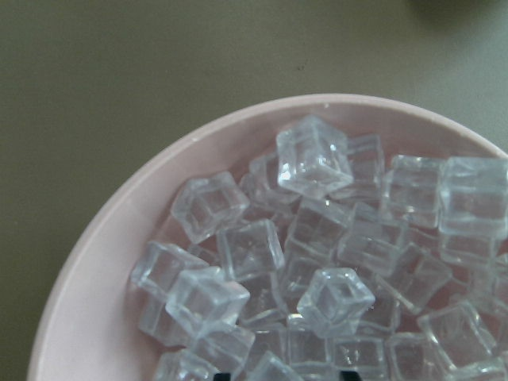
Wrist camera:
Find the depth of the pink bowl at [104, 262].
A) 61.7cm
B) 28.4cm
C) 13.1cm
C)
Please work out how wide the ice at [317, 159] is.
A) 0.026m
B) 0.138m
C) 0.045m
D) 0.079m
A)
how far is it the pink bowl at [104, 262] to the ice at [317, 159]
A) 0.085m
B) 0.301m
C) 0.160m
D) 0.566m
A)
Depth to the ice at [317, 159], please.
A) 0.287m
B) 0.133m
B)
